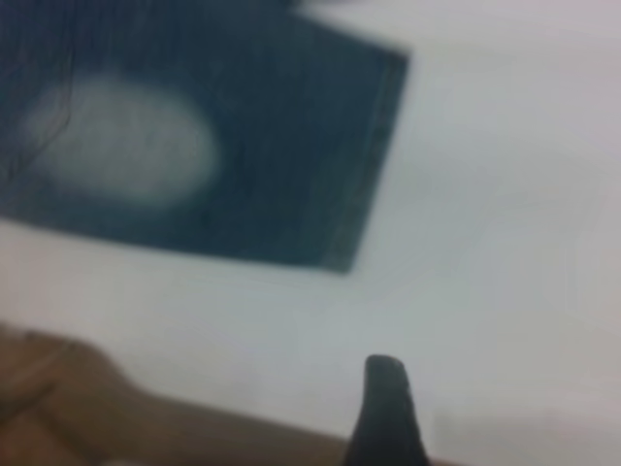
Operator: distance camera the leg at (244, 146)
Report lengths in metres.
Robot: Around 0.447 m.
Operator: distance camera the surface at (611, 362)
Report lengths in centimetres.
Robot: The camera is 36.3 cm from the surface at (611, 362).
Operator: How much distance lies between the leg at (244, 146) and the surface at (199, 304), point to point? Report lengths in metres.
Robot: roughly 0.124 m
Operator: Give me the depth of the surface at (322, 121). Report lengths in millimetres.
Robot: I'd say 441 mm.
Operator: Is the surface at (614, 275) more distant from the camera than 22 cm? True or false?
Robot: True.
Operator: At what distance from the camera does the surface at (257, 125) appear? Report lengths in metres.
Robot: Close to 0.450 m.
